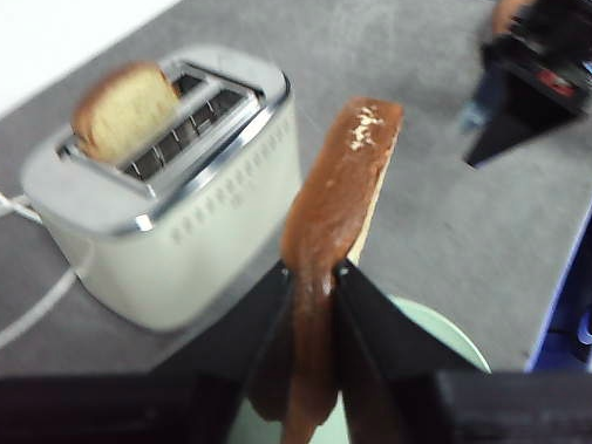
Before the grasp: does the bread at <131, 103> fit within a 13 centimeters grip aperture?
Options: Yes | No
Yes
Which object has the greater depth, the toaster or the bread at <131, 103>?
Options: the toaster | the bread
the bread
What size is the bread at <131, 103> along its longest edge?
Options: 14.4 centimeters | 7.2 centimeters | 10.2 centimeters
10.2 centimeters
